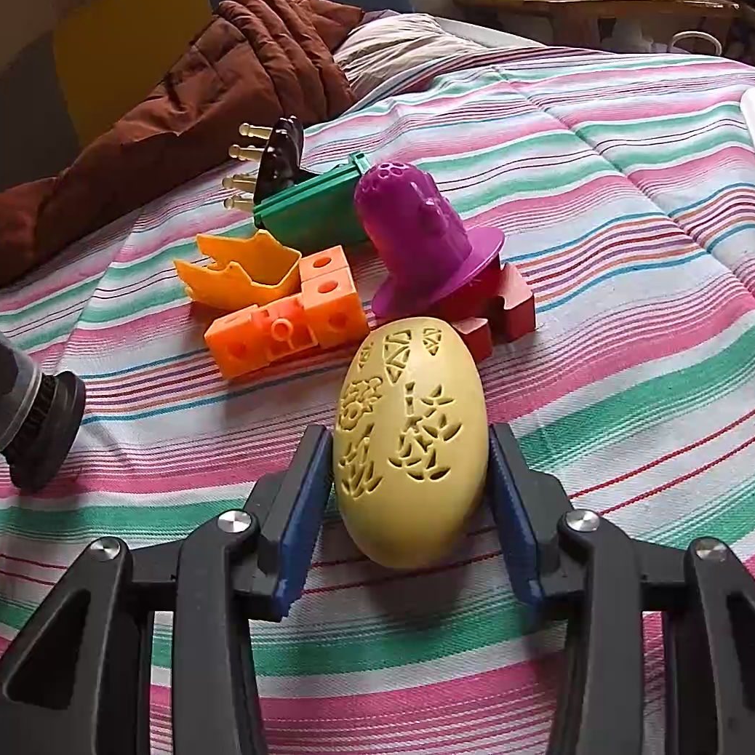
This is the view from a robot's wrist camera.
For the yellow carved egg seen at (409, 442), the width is 3.9 centimeters.
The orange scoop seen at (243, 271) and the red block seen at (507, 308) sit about 10.6 centimeters from each other.
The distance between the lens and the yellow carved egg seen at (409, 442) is 10.0 centimeters.
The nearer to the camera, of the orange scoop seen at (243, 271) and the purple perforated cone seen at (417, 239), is the purple perforated cone.
